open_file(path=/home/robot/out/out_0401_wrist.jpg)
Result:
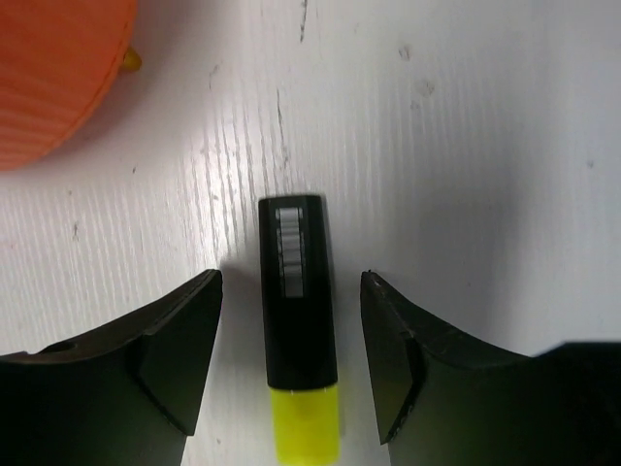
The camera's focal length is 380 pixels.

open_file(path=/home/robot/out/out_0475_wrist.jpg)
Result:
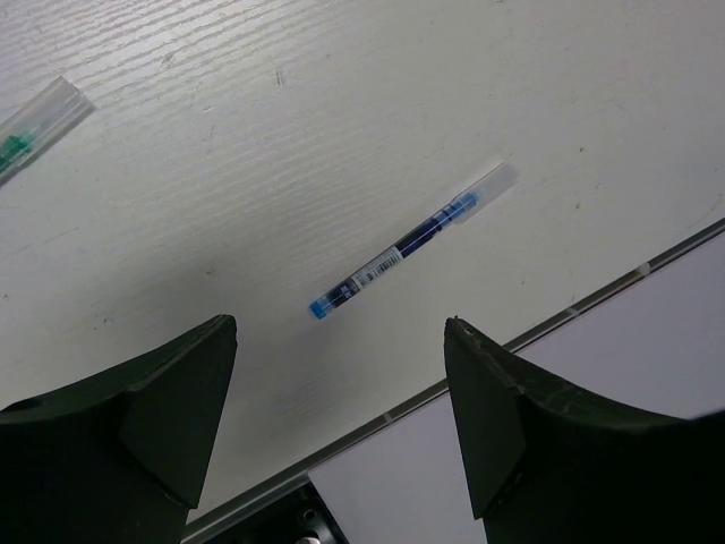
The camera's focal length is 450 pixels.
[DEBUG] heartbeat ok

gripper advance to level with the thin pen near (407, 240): 9.2 cm
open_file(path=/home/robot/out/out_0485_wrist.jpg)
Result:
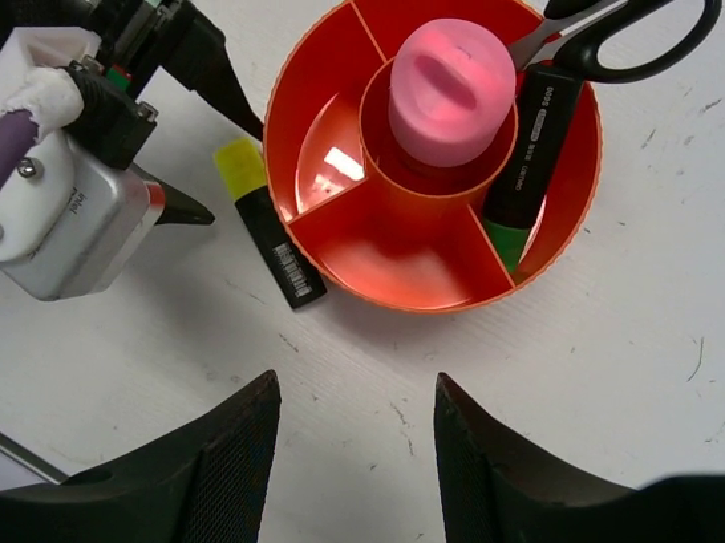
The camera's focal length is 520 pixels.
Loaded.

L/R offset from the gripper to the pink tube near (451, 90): right: 2.9 cm
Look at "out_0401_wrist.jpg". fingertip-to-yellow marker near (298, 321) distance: 1.7 cm
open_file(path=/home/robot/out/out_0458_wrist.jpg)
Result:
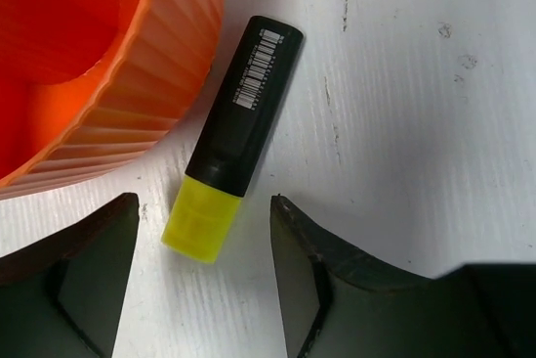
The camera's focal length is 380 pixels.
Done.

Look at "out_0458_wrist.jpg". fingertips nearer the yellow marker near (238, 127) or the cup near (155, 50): the yellow marker
